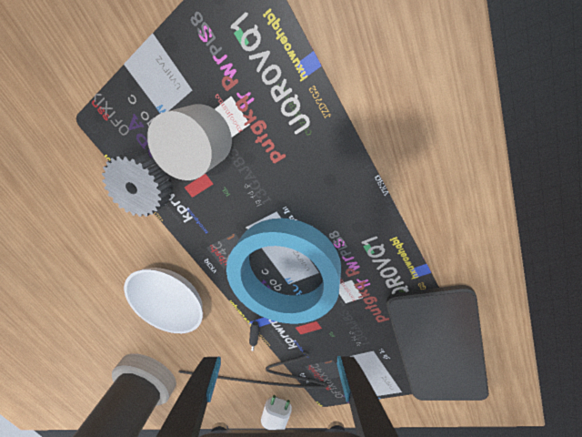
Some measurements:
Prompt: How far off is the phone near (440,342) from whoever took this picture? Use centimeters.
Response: 27.0

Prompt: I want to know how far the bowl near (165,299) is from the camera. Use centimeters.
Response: 33.3

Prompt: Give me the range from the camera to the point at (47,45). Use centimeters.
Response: 22.3

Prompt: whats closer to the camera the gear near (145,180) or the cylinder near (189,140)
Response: cylinder

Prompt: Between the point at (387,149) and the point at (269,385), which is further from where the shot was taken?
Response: point at (269,385)

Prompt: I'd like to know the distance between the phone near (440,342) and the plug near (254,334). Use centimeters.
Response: 18.8

